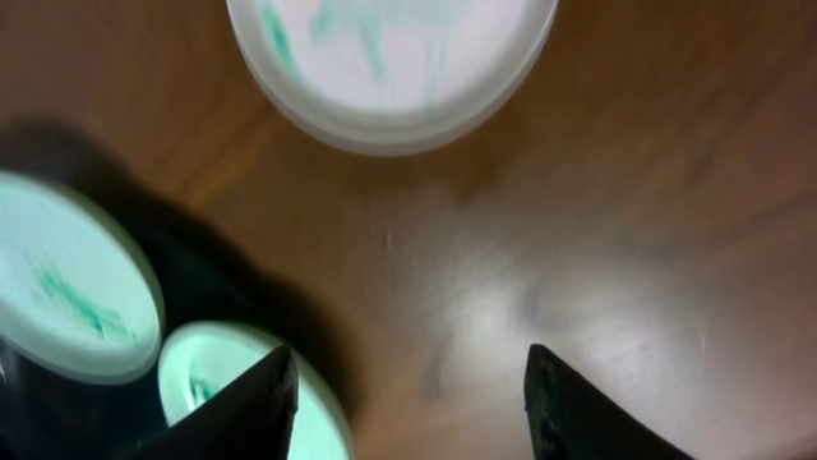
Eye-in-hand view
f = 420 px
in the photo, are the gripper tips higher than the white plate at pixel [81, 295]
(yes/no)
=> No.
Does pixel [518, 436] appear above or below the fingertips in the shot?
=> Pixel [518, 436] appears below the fingertips in the shot.
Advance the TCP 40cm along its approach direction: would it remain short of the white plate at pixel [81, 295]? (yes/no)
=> No
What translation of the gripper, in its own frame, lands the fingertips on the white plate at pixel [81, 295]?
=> Shift 26.8cm to the left, 12.0cm down and 21.1cm forward.
